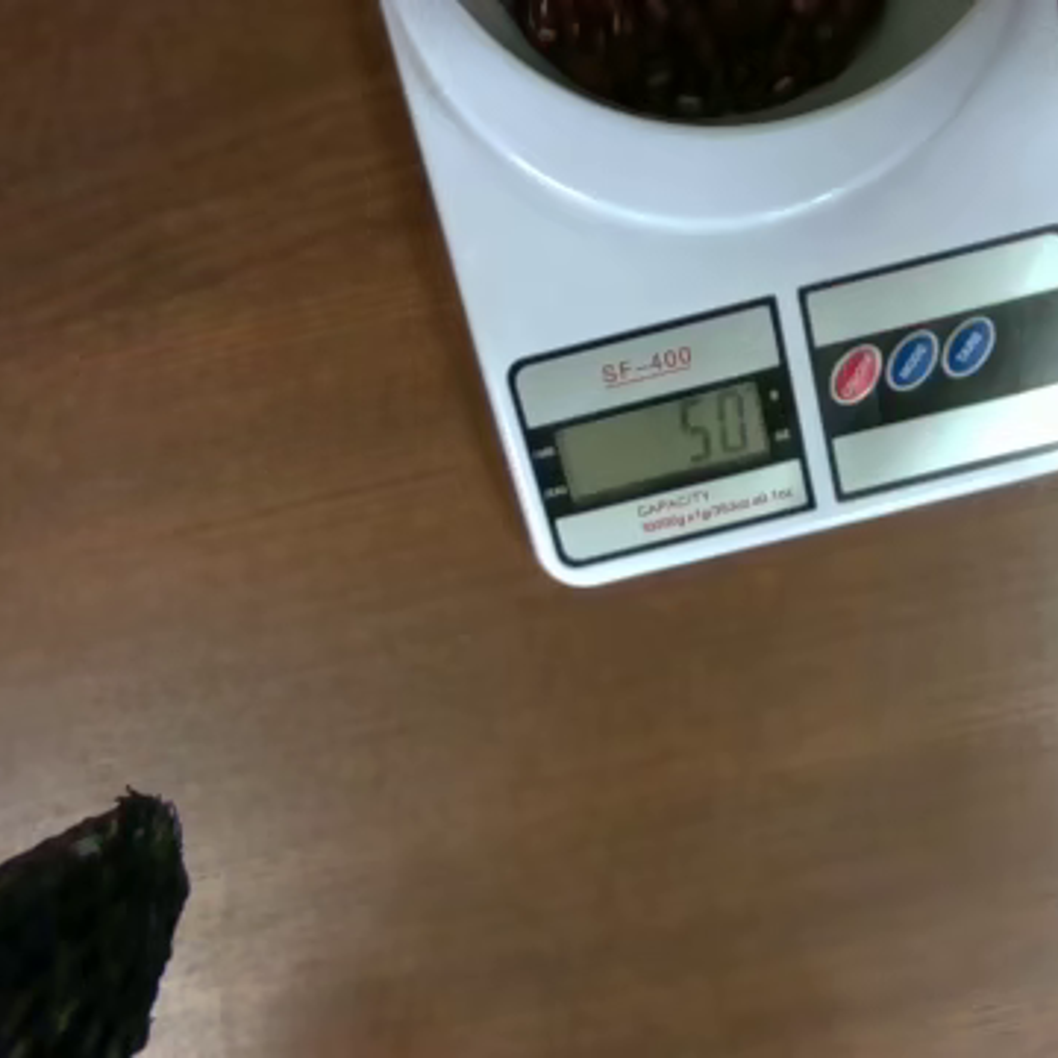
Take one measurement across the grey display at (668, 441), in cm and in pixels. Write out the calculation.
Real size: about 5.1 cm
Endpoints: (566, 467), (763, 418)
Apparent size = sqrt((763 - 566)^2 + (467 - 418)^2) = 203 px
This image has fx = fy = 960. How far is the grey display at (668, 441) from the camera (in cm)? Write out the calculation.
Depth = focal length * real size / apparent size = 960 * 5.1 / 203 = 24.1 cm
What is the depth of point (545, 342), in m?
0.234
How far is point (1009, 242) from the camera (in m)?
0.232
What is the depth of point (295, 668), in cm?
27.1
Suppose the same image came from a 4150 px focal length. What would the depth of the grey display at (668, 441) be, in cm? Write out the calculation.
Depth = focal length * real size / apparent size = 4150 * 5.1 / 203 = 104.3 cm
